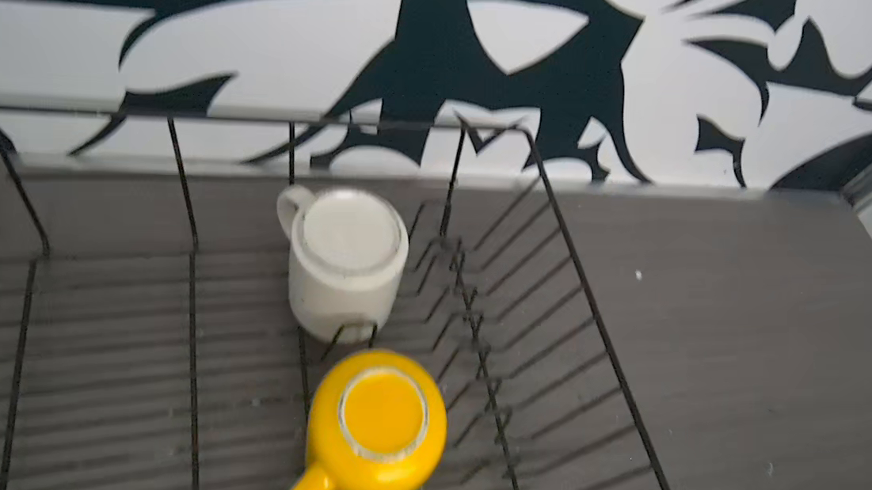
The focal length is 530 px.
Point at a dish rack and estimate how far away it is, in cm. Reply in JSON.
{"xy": [35, 436], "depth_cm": 35.4}
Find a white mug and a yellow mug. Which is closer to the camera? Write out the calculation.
White mug: at (347, 232), depth ≈ 37.0 cm
Yellow mug: at (378, 404), depth ≈ 29.6 cm
Depths: 29.6 < 37.0
Closer to the camera: yellow mug
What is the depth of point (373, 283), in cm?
36.3
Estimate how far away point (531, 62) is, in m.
0.518
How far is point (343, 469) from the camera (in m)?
0.278
